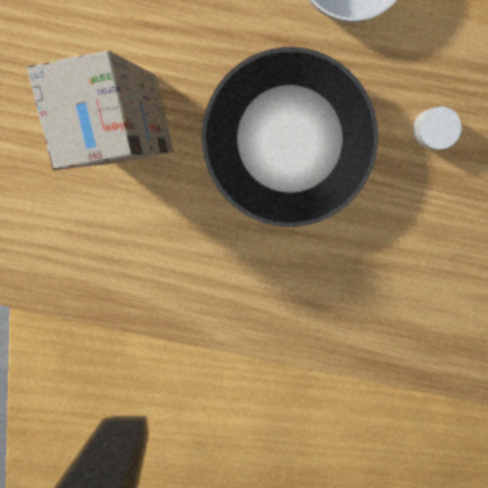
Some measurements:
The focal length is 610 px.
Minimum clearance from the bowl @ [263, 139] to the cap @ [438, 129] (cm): 2.5 cm
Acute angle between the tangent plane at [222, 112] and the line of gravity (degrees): 39 deg
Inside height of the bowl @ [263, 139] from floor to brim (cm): 1.9 cm
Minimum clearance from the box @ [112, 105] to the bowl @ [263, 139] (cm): 2.0 cm
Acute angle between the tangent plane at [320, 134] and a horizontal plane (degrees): 0 deg
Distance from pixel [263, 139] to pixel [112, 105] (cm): 10.8 cm
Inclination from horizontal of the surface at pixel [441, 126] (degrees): 0 deg
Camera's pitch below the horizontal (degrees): 80 deg
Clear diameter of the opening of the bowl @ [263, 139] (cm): 9.1 cm
